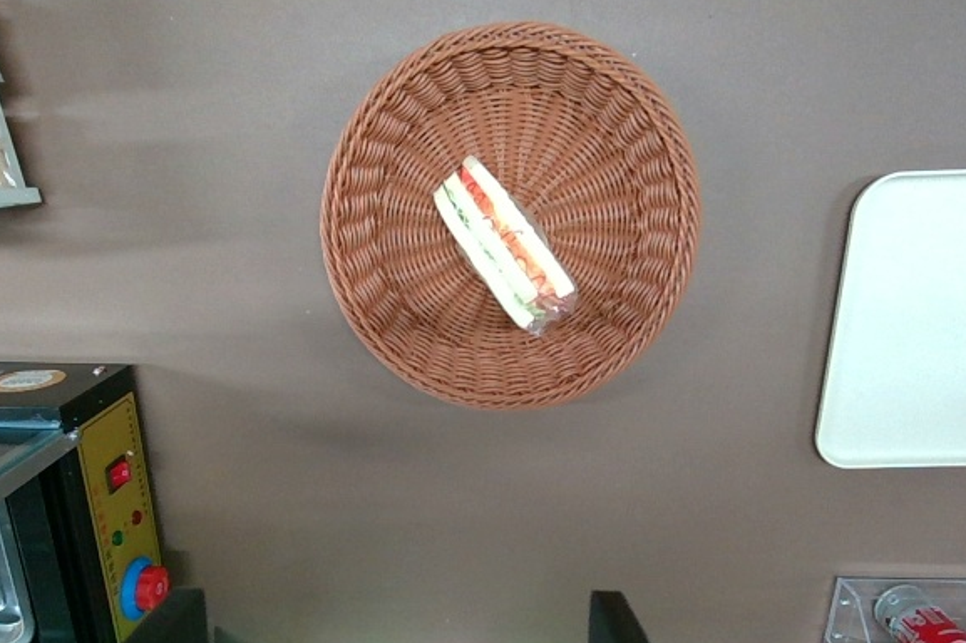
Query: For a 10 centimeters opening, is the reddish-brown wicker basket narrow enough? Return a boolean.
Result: False
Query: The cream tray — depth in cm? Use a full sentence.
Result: From where the picture was taken, the cream tray is about 57 centimeters away.
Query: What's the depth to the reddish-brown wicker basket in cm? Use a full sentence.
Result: The camera depth at the reddish-brown wicker basket is 53 centimeters.
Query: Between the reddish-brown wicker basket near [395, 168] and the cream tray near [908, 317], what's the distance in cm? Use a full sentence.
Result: The straight-line distance between the reddish-brown wicker basket and the cream tray is 46 centimeters.
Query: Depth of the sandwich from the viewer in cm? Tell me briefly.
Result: The sandwich sits 47 centimeters from the camera.
